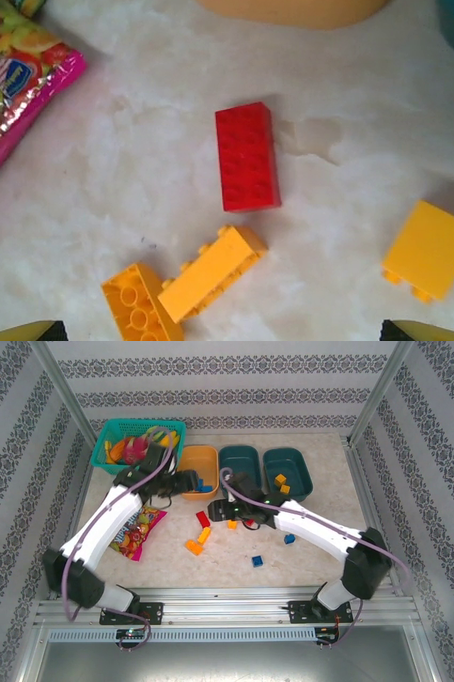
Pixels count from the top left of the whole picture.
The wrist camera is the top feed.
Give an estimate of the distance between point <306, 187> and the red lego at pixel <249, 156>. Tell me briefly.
Best guess: 1.6 inches.
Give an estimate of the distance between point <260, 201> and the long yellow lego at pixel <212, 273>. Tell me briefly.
Best guess: 1.9 inches.
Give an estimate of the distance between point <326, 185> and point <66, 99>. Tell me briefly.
Best guess: 8.6 inches.
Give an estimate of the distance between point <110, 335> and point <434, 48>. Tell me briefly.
Best guess: 10.9 inches.
